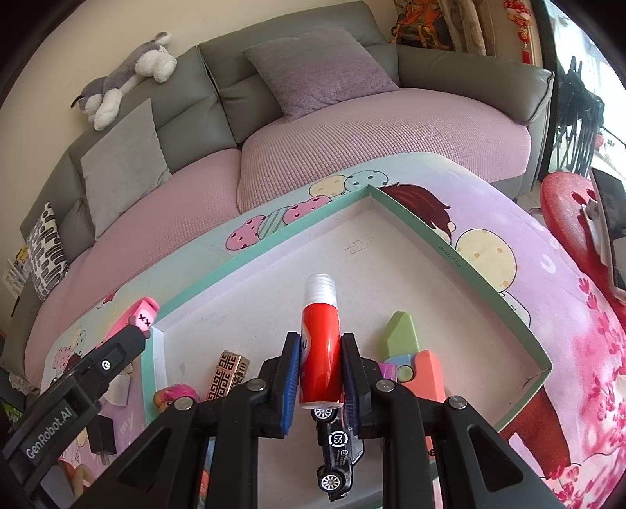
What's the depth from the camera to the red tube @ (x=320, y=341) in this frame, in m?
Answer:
0.108 m
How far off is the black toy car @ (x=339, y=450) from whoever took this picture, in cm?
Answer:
10.4 cm
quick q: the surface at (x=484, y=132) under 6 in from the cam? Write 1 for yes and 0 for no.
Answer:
0
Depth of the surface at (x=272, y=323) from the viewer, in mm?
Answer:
201 mm
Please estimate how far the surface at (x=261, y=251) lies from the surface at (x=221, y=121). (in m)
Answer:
0.779 m
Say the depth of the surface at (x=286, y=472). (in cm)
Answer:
12.5 cm
